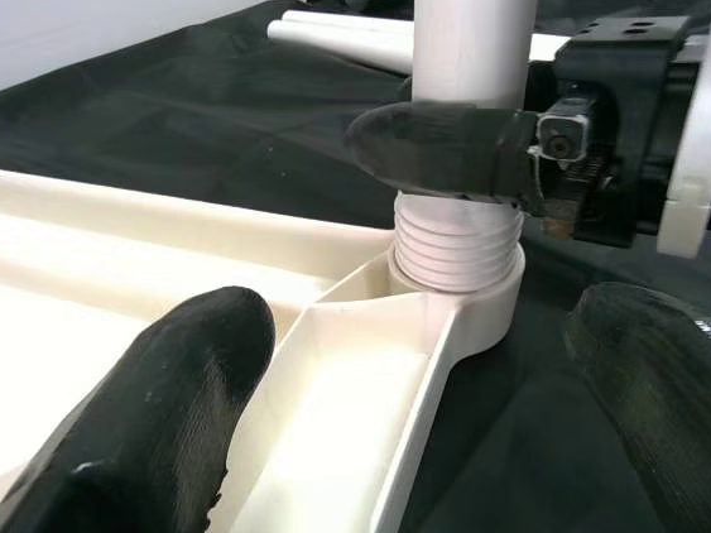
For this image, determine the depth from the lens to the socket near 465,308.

21.1 centimeters.

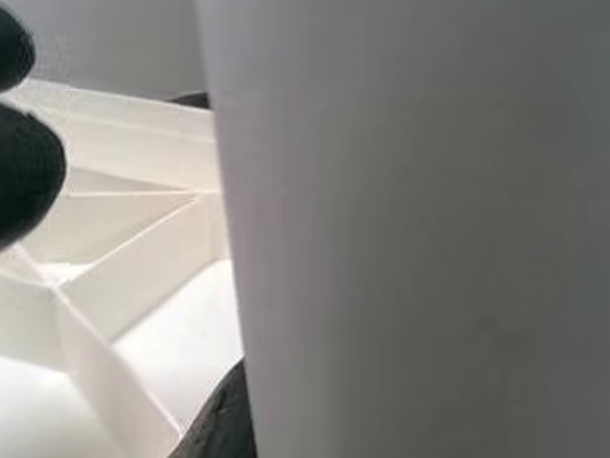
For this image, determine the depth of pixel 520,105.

4.4 centimeters.

